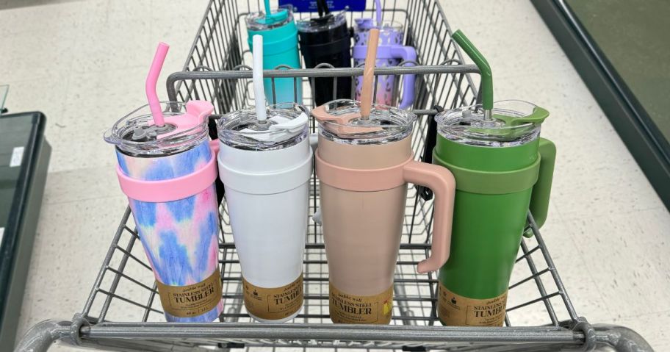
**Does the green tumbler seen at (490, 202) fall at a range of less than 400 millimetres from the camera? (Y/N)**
N

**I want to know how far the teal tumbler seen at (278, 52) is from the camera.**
1221 millimetres

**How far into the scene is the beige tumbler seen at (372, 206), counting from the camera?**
776 millimetres

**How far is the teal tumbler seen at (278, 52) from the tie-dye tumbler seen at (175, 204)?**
515 millimetres

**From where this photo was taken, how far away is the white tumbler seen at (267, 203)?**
771 millimetres

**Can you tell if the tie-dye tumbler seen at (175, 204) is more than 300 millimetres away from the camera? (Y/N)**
Y

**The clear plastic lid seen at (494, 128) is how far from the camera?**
746 millimetres

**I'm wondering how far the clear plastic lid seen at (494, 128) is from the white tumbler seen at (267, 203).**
246 millimetres

